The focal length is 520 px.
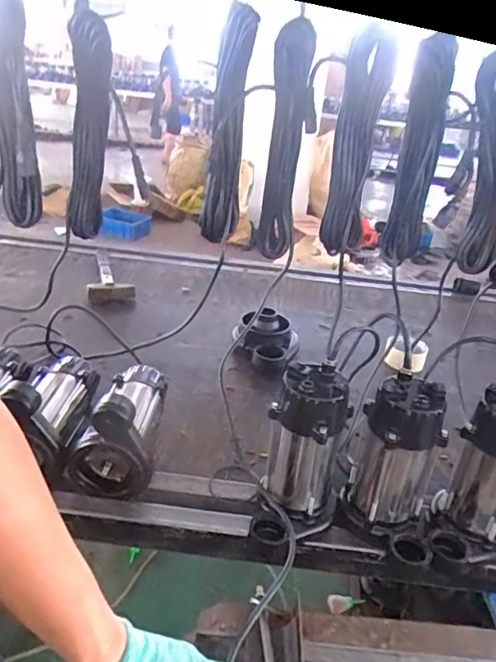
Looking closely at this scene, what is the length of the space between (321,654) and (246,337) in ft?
2.102

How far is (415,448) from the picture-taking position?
67.0cm

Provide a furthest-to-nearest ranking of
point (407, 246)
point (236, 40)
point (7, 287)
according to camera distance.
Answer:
point (7, 287)
point (407, 246)
point (236, 40)

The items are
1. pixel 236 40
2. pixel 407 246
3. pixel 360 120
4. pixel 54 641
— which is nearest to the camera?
pixel 54 641

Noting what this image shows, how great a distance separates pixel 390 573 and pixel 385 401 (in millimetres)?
262

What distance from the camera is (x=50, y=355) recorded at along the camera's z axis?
1.046 metres

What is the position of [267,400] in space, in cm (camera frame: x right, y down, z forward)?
(3.7, 13.4, 101.4)

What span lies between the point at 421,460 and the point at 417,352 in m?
0.519

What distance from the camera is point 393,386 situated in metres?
0.687

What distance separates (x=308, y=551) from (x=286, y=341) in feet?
1.668

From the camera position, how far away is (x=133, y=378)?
88.1 cm

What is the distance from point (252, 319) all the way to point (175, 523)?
517 millimetres

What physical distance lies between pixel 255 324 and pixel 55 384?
1.487 ft

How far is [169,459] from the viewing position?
87.0cm

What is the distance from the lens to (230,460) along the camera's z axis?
86.2 cm

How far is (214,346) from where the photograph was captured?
119.7cm

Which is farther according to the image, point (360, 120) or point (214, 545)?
point (214, 545)

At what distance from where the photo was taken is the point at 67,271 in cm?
140.8

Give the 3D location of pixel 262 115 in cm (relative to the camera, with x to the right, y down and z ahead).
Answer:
(2.1, -32.2, 78.5)

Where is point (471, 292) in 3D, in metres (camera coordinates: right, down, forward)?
(0.646, -0.112, 1.511)

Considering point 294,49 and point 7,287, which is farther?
point 7,287

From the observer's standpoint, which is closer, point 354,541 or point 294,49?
point 294,49

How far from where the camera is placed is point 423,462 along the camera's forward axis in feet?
2.261
